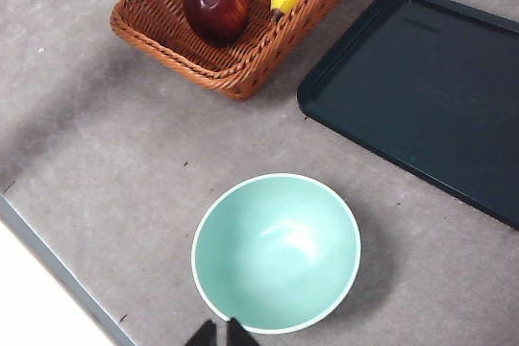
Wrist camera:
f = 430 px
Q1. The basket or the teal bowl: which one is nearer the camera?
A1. the teal bowl

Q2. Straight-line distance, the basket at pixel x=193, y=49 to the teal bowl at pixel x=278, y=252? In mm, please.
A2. ~257mm

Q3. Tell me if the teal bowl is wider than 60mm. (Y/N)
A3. Y

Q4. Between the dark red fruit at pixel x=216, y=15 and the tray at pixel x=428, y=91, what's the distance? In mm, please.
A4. ~207mm

